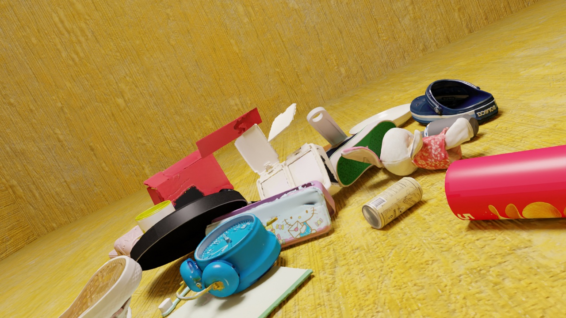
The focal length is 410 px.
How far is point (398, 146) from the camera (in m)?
0.621
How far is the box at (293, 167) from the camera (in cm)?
71.4
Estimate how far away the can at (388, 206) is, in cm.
54.7
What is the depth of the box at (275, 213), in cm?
65.3
